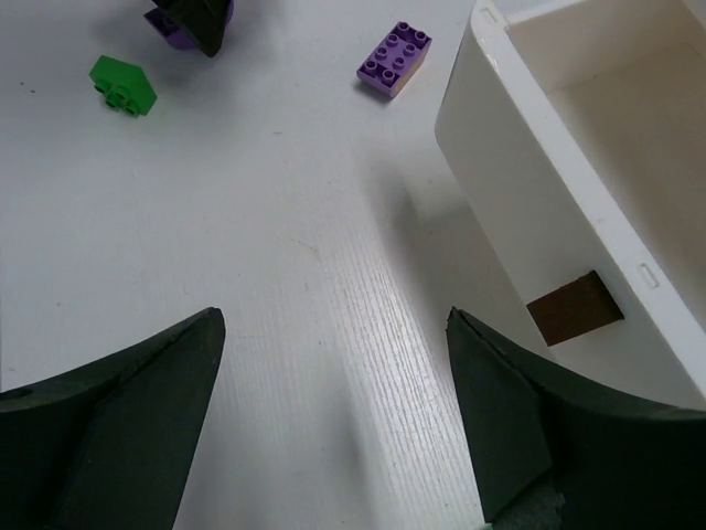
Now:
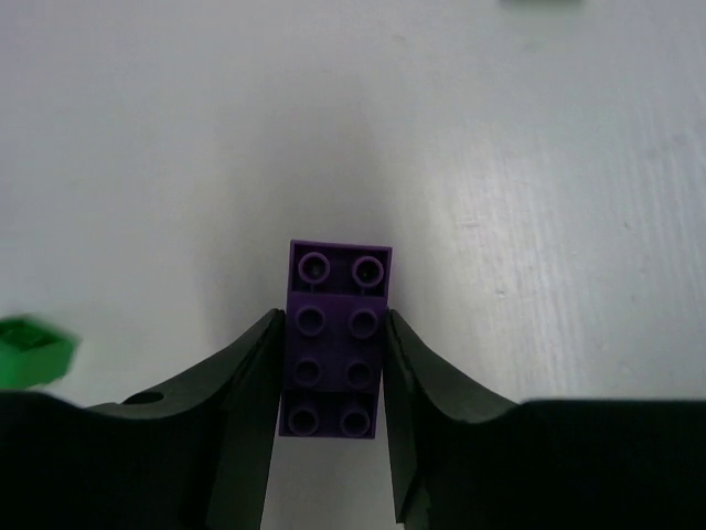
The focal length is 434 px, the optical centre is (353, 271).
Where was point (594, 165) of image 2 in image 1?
[433, 25]
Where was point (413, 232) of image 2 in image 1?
[352, 49]
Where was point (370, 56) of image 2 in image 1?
out of view
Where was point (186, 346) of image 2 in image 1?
[223, 101]
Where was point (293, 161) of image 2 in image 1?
[289, 20]
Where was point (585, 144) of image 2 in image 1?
[428, 18]
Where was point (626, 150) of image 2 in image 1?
[445, 21]
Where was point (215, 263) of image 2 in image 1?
[243, 62]
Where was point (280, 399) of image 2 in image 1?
on the gripper
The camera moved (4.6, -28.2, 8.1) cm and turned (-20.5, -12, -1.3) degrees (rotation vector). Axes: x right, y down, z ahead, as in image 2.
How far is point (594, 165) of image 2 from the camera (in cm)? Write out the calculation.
In image 1: (433, 25)
Lens distortion: small
With the camera's turn undone = (433, 25) rotated by (20.5, 12, 1.3) degrees = (595, -281)
Shift in y = -281 - 165 = -446 px
Pixels from centre = -281 - 271 = -552 px
Depth = (focal length · move down - pixels from centre · move ahead) / shift = (434 · (-28.2) - (-552) · 8.1) / (-446) = (-12238.8 - (-4471.2)) / (-446) = -7767.6 / (-446) = 17.4 cm
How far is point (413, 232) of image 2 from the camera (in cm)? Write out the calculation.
In image 1: (352, 49)
Lens distortion: small
With the camera's turn undone = (352, 49) rotated by (20.5, 12, 1.3) degrees = (469, -215)
Shift in y = -215 - 232 = -447 px
Pixels from centre = -215 - 271 = -486 px
Depth = (focal length · move down - pixels from centre · move ahead) / shift = (434 · (-28.2) - (-486) · 8.1) / (-447) = (-12238.8 - (-3936.6)) / (-447) = -8302.2 / (-447) = 18.6 cm
